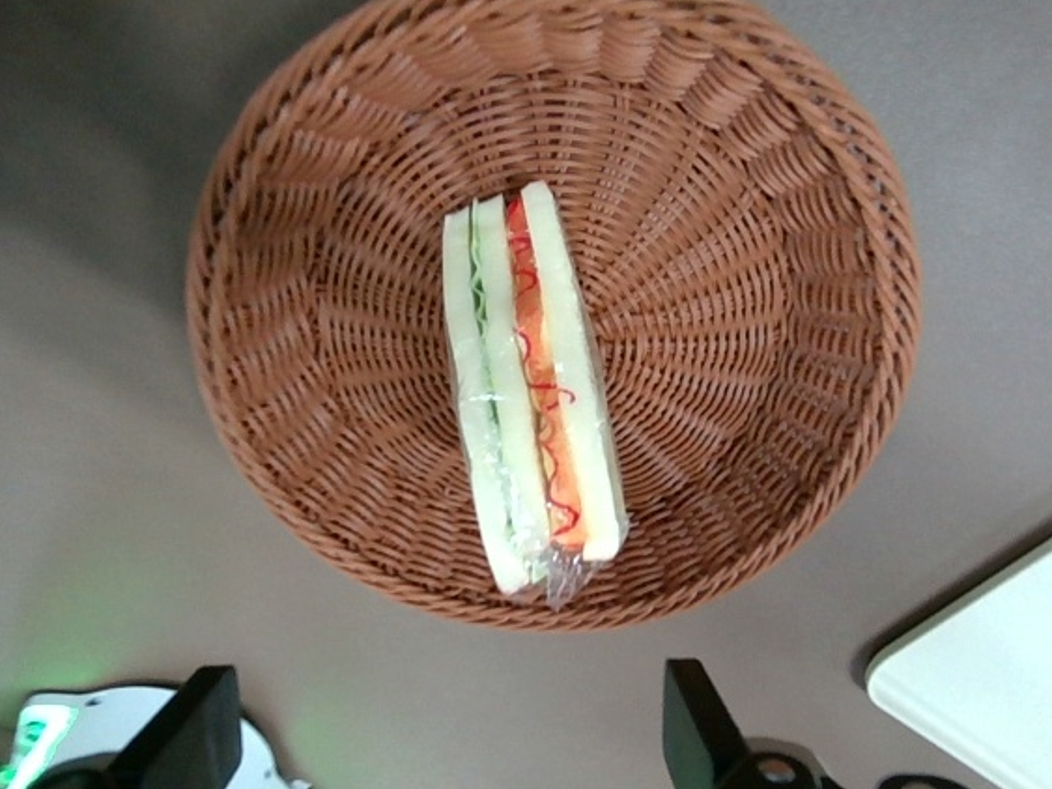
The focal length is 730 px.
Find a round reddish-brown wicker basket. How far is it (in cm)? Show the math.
Pixel: (746, 260)
Opposite edges: (187, 304), (918, 304)
Size in the image = 918 - 187 = 731 px
Physical size ≈ 28.4 cm
Distance from the camera = focal length · physical size / size in the image = 730 · 28.4 / 731 = 28.4 cm
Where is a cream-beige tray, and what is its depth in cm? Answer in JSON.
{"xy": [1045, 700], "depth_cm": 48.9}
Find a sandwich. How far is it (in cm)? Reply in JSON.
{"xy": [526, 397], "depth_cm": 26.7}
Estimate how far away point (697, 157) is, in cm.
29.1
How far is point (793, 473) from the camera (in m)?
0.34
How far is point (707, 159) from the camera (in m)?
0.29
